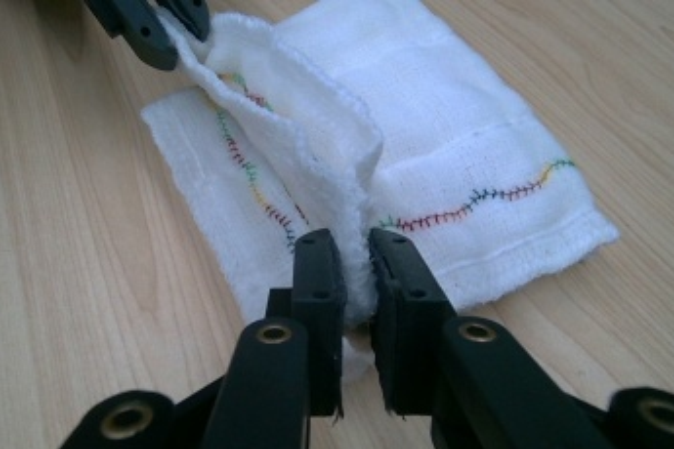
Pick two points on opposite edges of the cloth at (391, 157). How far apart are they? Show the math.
Physical span ≈ 14.1 cm
Edge pixels: (174, 176), (557, 144)
Span in the image = √((557 − 174)² + (176 − 144)²) = 384 px
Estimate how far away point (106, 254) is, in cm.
15.5
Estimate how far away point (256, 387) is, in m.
0.057
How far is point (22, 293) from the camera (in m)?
0.146
